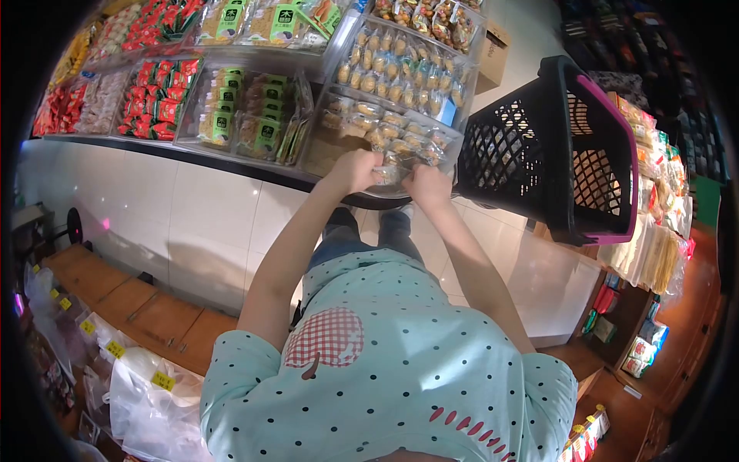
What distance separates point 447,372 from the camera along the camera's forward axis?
0.583ft

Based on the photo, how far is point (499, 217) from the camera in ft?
5.308

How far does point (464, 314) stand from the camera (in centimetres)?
22.6

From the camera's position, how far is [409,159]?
491mm

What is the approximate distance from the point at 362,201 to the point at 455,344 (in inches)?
17.21

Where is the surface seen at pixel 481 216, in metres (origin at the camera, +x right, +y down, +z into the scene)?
(0.763, -0.168, 1.581)

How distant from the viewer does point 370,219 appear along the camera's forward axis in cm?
136.6

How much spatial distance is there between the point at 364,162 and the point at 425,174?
10.7 centimetres

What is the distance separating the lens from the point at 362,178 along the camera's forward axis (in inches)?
15.07

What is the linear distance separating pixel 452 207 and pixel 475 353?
249mm

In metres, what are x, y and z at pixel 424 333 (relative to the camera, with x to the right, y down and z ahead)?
(0.045, 0.085, 0.203)

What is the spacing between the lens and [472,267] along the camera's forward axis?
0.345 metres

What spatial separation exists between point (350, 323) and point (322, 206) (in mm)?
203

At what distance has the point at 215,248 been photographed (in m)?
1.195

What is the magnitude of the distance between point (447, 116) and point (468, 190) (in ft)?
0.859

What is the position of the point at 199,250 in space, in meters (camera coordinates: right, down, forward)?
(-1.071, 0.064, 1.155)

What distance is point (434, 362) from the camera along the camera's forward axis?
184mm

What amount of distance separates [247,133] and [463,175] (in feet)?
1.984
